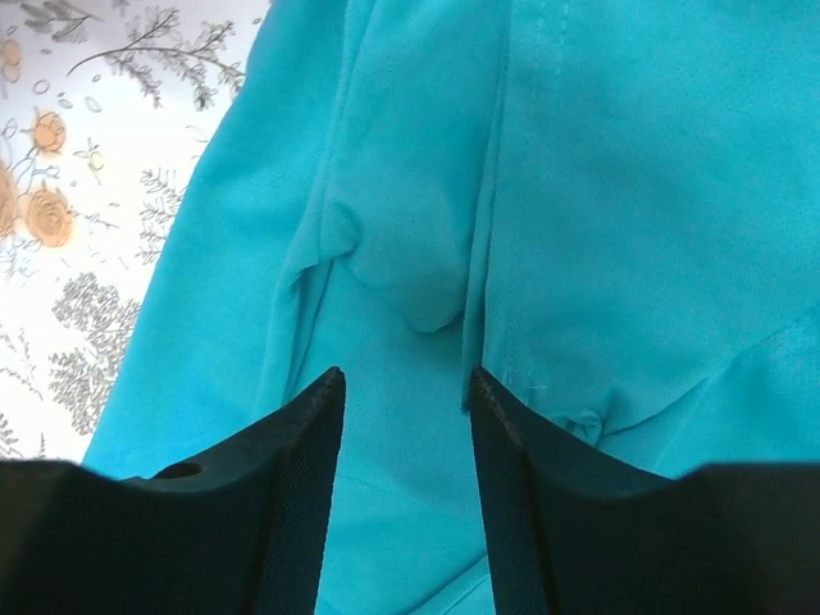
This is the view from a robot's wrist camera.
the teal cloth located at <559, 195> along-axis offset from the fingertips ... 46 mm
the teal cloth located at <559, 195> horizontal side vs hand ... right
